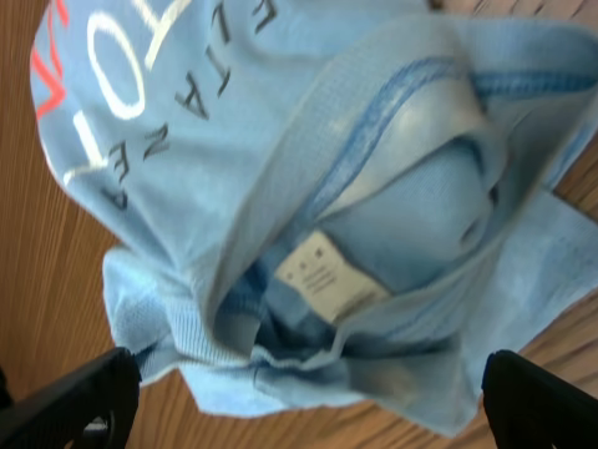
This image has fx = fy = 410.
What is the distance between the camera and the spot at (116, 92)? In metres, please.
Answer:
0.153m
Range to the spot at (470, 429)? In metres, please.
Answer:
0.164m
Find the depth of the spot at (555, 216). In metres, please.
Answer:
0.127m
